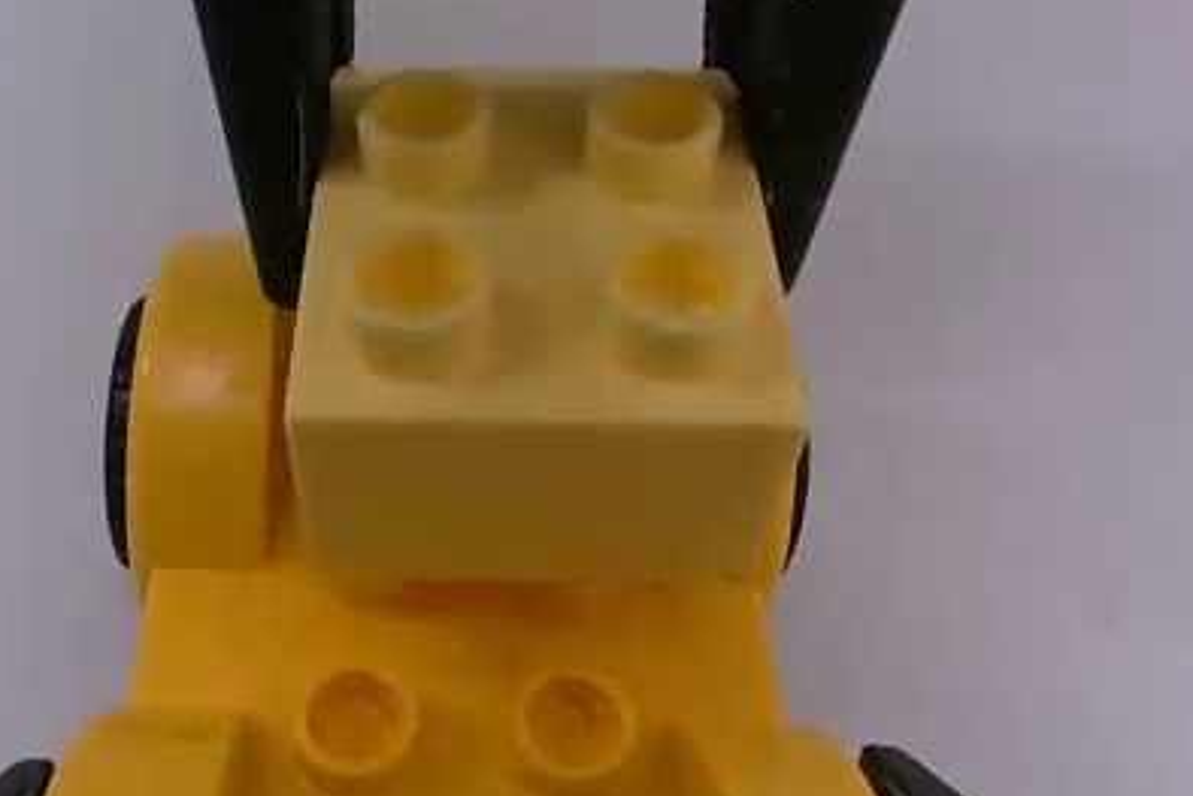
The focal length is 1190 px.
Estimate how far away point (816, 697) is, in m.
0.115
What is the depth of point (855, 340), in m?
0.144
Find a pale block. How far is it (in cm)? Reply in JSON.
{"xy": [543, 422], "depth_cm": 7.6}
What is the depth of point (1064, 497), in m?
0.131
